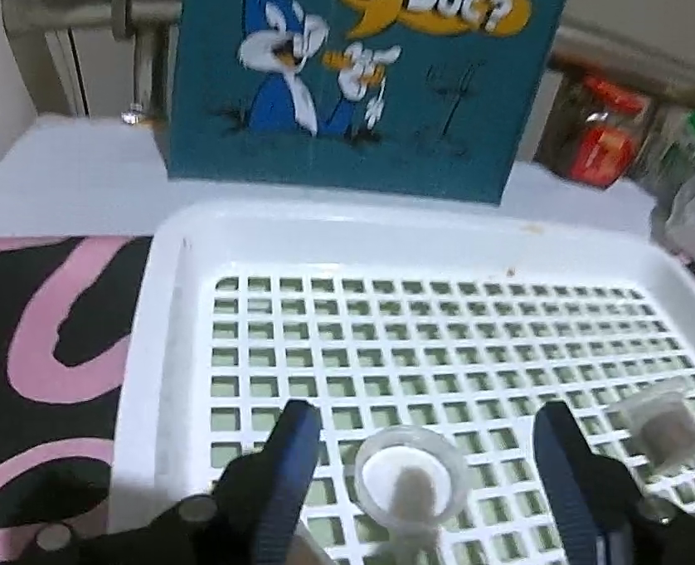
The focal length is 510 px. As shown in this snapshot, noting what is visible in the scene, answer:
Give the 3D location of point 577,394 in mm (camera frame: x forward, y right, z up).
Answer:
(221, 108, -54)

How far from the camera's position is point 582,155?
1.431 ft

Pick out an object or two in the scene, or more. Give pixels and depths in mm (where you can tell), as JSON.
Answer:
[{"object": "white grid tray", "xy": [417, 233], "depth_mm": 270}, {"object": "cartoon rabbit", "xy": [287, 103], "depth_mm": 334}, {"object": "clear round cup", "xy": [413, 478]}]

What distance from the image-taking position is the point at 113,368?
205 millimetres

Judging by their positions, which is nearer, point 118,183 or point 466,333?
point 466,333

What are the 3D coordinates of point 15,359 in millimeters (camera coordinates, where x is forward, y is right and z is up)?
(195, -154, -34)

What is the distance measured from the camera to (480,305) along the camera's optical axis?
0.26m

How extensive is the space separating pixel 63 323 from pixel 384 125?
0.25 meters

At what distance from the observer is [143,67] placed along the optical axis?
0.39 metres

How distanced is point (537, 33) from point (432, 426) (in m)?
0.29

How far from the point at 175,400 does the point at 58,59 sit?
466mm

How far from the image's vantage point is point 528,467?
7.34 inches

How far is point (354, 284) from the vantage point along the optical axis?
0.854 feet

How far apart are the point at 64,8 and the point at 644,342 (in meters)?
0.49

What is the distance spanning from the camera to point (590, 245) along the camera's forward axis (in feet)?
0.97

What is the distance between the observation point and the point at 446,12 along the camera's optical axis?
31.1 cm

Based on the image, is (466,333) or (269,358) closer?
(269,358)

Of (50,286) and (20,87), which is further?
(20,87)
